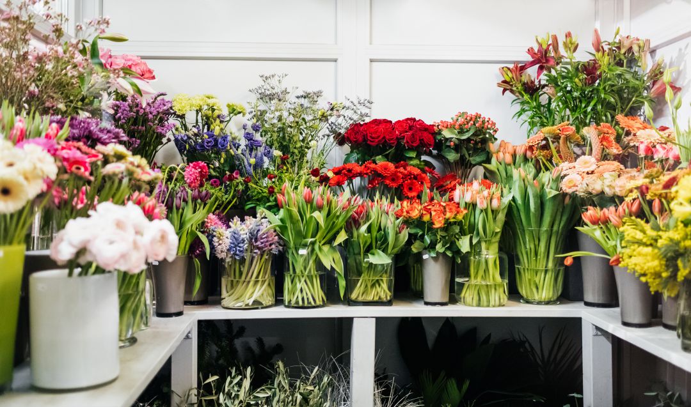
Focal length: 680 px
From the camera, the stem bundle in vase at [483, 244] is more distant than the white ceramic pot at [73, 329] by 0.71m.
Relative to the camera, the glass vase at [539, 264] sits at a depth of 2.09m.
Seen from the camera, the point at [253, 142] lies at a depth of 2.18m.
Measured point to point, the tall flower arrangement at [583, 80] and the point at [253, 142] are 1.09m apart.
